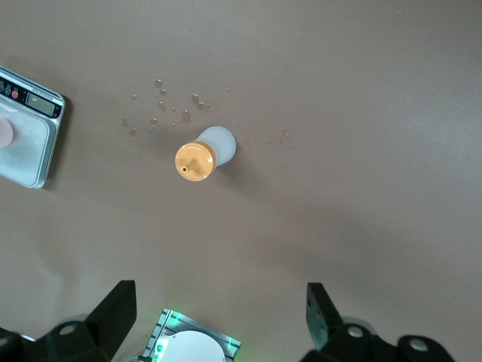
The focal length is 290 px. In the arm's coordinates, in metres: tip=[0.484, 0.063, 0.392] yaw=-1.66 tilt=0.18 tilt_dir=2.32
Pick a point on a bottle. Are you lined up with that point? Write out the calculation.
Bottle: pixel (213, 148)
Where the gripper would land: (259, 162)
Offset right in the image: about -0.060 m
Offset up in the image: about 0.043 m
Image right, in the arm's axes = (cos(yaw), sin(yaw)) = (cos(-1.66), sin(-1.66)) = (-0.089, -0.996)
Image up, in the arm's axes = (-sin(yaw), cos(yaw)) = (0.996, -0.089)
Move = offset right * image right + offset up * image up = -0.060 * (-0.089, -0.996) + 0.043 * (0.996, -0.089) = (0.048, 0.056) m
Target = tip + move = (0.484, 0.063) + (0.048, 0.056) = (0.532, 0.119) m
Length of the move = sqrt(0.048^2 + 0.056^2) = 0.074 m
Lined up (within 0.02 m)? 0.074 >= 0.02, so no
